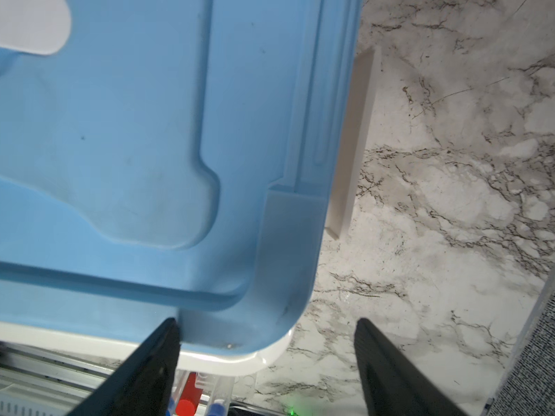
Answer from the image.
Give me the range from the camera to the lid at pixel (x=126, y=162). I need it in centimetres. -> The depth is 9.0 cm.
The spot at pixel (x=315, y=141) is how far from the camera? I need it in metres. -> Depth: 0.087 m.
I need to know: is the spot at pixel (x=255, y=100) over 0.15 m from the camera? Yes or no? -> No.
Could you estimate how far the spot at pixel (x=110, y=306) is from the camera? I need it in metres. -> 0.094 m or so.
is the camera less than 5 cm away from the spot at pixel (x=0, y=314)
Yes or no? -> No.
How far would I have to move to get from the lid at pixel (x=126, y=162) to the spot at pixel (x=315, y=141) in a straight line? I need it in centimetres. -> About 7.5 cm apart.
